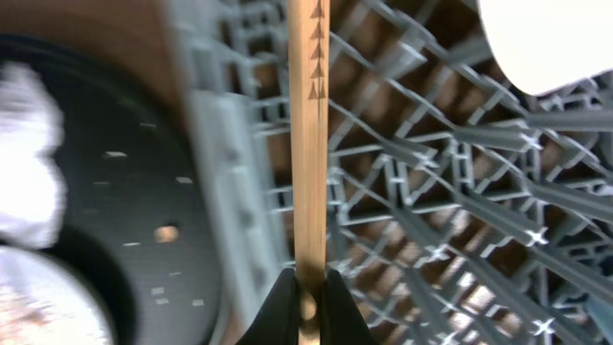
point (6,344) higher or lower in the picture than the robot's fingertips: Lower.
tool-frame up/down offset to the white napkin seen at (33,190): Down 5cm.
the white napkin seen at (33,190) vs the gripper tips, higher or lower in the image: Higher.
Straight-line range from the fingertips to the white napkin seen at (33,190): 28cm.
